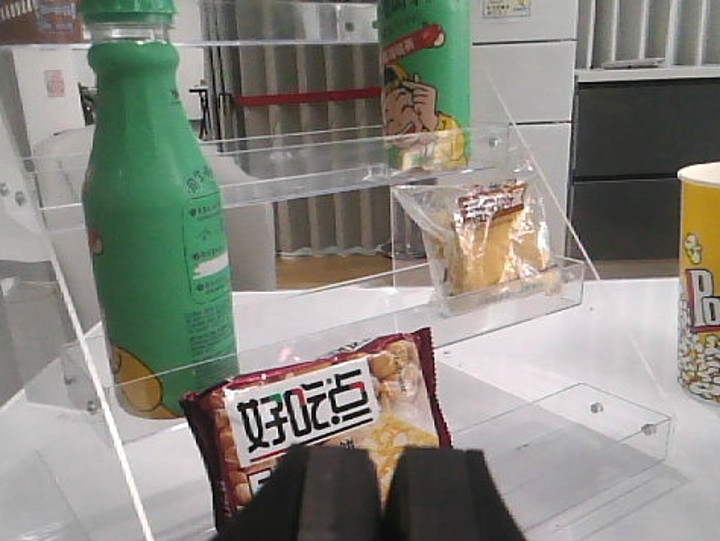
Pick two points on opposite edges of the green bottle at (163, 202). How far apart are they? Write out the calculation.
Real span ≈ 6.3 cm
Endpoints: (86, 215), (219, 194)
Span in pixels = √((219 − 86)² + (215 − 194)²) = 135 px
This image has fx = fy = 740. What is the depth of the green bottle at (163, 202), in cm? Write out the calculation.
Distance from the camera = focal length × real span / span in pixels = 740 × 6.3 / 135 = 34.5 cm
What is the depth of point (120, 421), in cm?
37.8
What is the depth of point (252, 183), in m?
0.448
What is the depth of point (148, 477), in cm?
52.9
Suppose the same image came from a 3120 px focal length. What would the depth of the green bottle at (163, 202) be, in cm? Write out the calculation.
Distance from the camera = focal length × real span / span in pixels = 3120 × 6.3 / 135 = 145.6 cm
